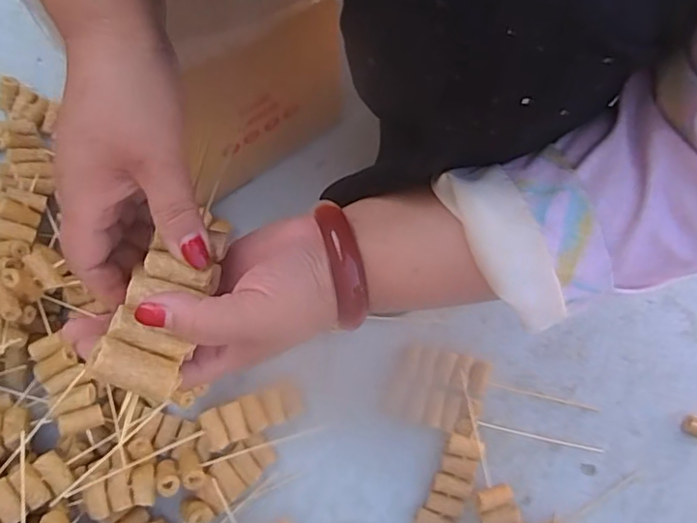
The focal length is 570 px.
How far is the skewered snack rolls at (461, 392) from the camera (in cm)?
58.3
